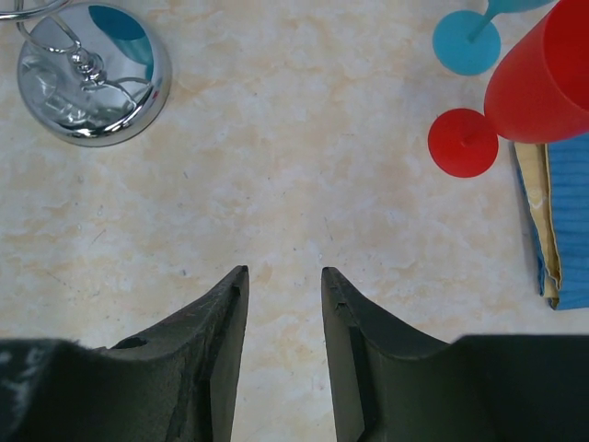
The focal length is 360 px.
Swiping the blue disc toward the gripper: right or left, from the camera's view? Format: JSON
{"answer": "left"}

Should the camera pan right to bring the blue disc to the centre of the shot? Format: JSON
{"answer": "yes"}

